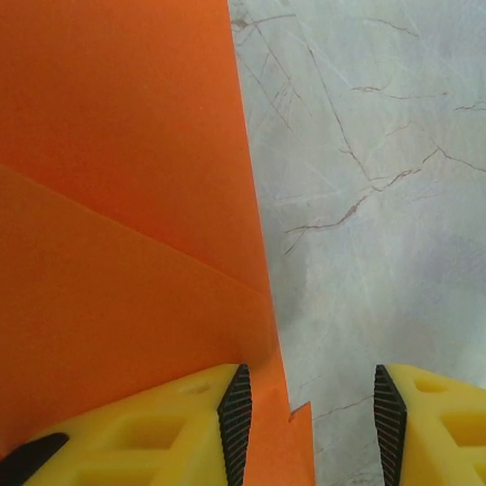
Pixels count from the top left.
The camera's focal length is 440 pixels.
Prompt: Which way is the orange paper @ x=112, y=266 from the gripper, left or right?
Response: left

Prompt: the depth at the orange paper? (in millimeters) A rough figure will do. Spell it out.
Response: seventy-two millimetres

